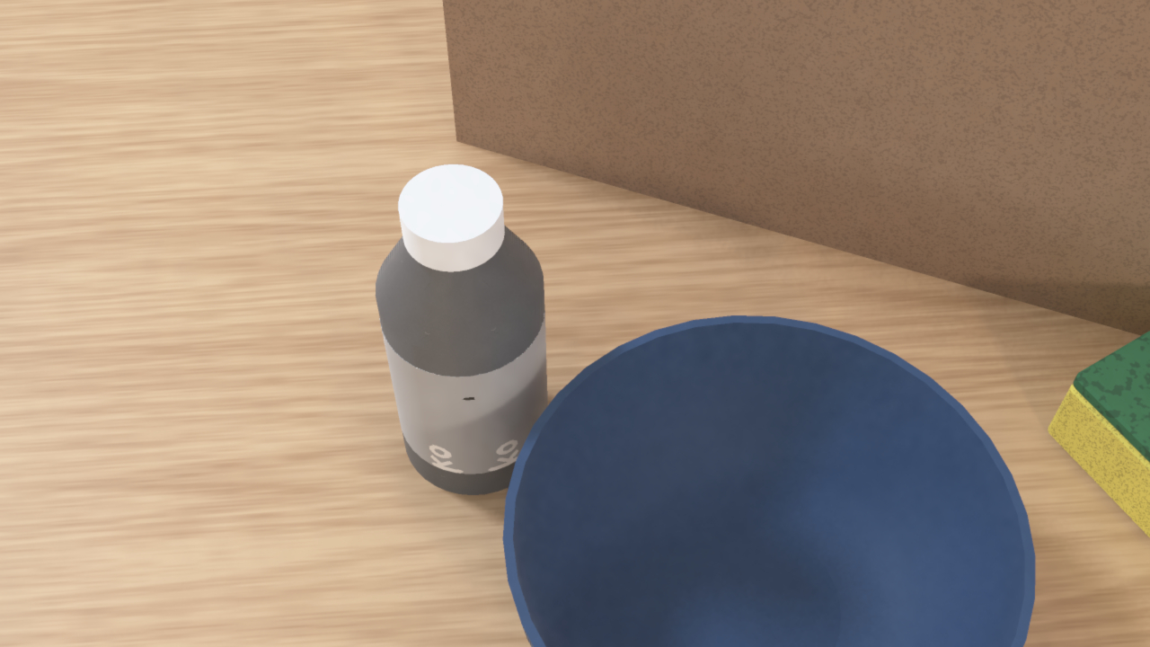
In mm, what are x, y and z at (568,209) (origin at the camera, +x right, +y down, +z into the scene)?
(-3, -47, 543)

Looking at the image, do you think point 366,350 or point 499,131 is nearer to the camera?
point 366,350

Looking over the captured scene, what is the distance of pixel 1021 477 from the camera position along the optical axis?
469 mm

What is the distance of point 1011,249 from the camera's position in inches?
19.53

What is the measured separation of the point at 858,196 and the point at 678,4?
10.4 cm

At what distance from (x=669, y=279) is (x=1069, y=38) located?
0.572 feet

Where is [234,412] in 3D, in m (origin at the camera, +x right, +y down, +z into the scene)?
(-0.125, 0.033, 0.485)

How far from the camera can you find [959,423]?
41.5 centimetres

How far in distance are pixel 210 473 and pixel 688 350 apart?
176mm

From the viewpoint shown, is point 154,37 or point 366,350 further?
point 154,37

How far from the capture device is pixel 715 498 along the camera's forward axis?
0.457m

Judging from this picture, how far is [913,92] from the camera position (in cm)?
45.6

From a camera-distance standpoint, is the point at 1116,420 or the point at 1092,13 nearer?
the point at 1092,13

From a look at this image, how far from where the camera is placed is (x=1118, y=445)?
446 millimetres

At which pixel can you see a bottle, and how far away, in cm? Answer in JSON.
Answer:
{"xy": [463, 331], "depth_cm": 39.2}

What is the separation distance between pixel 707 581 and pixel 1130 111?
207 mm

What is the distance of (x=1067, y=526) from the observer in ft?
1.501

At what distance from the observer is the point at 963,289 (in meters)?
0.519
